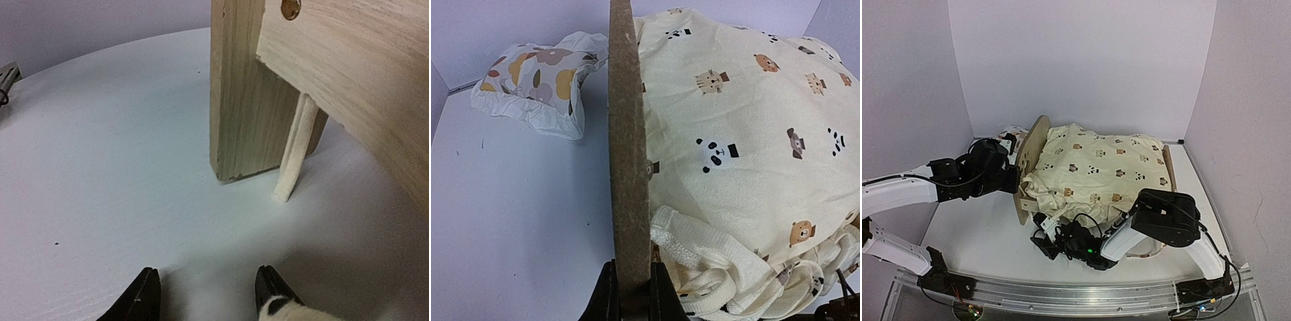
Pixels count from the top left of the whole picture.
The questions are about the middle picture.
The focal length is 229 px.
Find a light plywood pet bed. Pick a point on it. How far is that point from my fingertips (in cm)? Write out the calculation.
Where the fingertips would meet: pixel (638, 274), depth: about 9.3 cm
Light plywood pet bed: pixel (627, 133), depth: about 7.4 cm
Forward = object depth - fingertip depth = 7.4 - 9.3 = -1.9 cm
Right of the fingertips: about -0.3 cm
Down from the fingertips: about -6.0 cm
Straight-line distance = sqrt(forward^2 + right^2 + down^2) = sqrt((-1.9)^2 + (-0.3)^2 + (-6.0)^2) = 6.3 cm
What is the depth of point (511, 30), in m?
0.418
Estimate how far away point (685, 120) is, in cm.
18.7
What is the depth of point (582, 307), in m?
0.249
